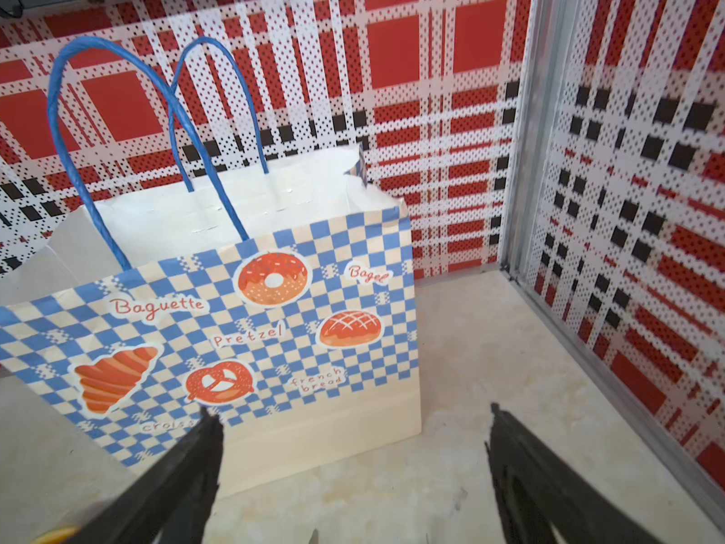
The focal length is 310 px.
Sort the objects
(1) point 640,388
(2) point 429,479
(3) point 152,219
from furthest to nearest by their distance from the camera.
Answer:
(1) point 640,388 > (2) point 429,479 > (3) point 152,219

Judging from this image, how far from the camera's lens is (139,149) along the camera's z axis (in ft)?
1.363

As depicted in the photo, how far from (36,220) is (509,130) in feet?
2.408

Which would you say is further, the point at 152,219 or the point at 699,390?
the point at 699,390

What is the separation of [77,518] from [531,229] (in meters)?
0.722

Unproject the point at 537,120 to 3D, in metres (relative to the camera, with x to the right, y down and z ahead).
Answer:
(0.252, -0.205, 0.442)

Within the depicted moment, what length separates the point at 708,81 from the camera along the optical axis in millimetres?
265

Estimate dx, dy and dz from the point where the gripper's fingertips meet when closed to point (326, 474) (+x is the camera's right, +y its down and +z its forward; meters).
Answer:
(-0.037, 0.159, 0.242)

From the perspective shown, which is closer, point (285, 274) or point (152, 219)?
point (285, 274)

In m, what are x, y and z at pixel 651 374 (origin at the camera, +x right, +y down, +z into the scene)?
(0.344, 0.114, 0.373)

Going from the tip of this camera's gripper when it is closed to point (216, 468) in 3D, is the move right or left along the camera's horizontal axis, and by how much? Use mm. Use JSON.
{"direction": "left", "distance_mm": 40}

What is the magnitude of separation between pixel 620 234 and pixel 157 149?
616mm

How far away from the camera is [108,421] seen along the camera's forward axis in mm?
233

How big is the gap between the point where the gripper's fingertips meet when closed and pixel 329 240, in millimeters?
124

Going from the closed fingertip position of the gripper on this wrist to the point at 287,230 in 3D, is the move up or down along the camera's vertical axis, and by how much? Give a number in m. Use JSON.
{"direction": "up", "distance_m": 0.073}

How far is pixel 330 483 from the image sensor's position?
1.081 feet

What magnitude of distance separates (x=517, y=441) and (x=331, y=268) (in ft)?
0.495

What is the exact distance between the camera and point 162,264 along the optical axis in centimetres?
17.7

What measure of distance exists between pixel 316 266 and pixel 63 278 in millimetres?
201

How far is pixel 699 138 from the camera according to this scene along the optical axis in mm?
279

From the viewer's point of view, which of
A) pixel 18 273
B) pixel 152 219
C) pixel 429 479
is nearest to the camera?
pixel 18 273

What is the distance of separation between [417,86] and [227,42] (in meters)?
0.251

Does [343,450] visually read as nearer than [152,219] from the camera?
No

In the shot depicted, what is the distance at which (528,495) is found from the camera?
7.2 cm

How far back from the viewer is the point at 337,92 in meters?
0.414

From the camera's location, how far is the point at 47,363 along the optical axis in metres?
0.193

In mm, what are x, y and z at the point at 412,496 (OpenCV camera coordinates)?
(49, 211, 312)
